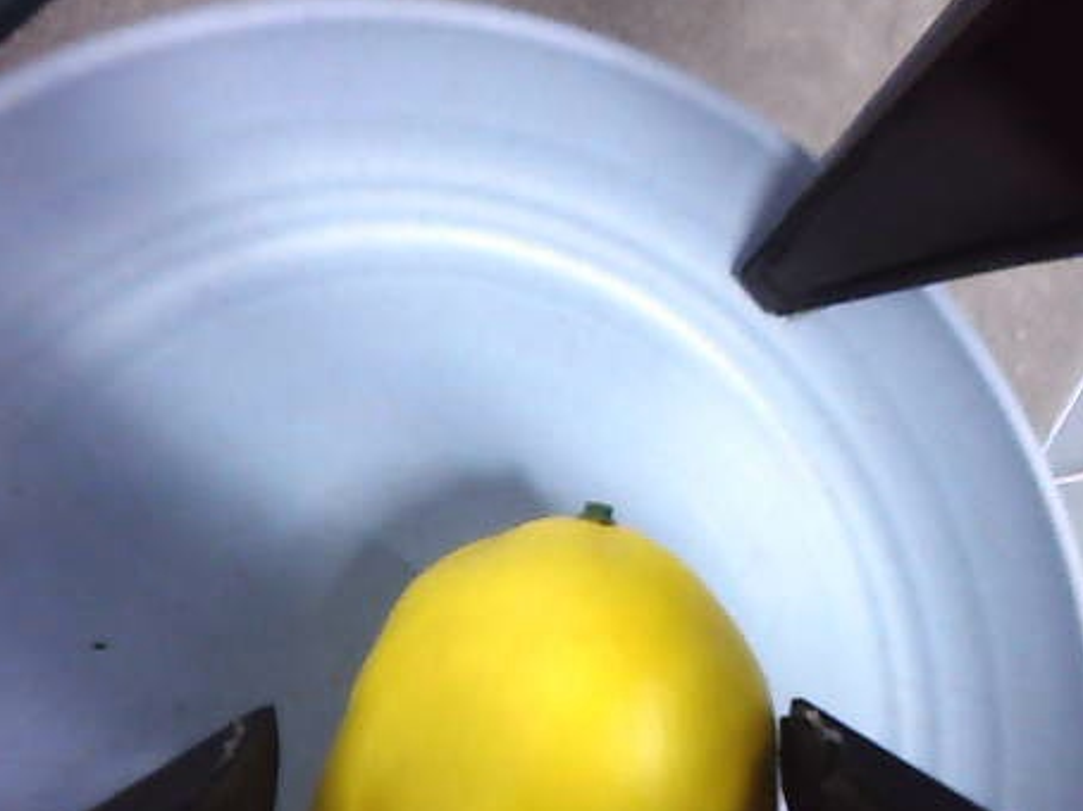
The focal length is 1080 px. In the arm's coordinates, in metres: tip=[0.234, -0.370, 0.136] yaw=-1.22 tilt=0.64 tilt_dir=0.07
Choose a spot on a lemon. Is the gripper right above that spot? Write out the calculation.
Lemon: pixel (540, 809)
Spot straight below the gripper: (532, 740)
Offset right in the picture: about -0.004 m
Offset up in the picture: about -0.008 m
Picture right, in the arm's axes = (cos(yaw), sin(yaw)) = (cos(-1.22), sin(-1.22)) = (0.344, -0.939)
Picture up, in the arm's axes = (-sin(yaw), cos(yaw)) = (0.939, 0.344)
Move = offset right * picture right + offset up * picture up = -0.004 * (0.344, -0.939) + (-0.008) * (0.939, 0.344) = (-0.009, 0.001) m
Target = tip + move = (0.234, -0.370) + (-0.009, 0.001) = (0.225, -0.369) m
Distance to move = sqrt((-0.009)^2 + 0.001^2) = 0.009 m
Lined up (within 0.02 m)? 0.009 < 0.02, so yes
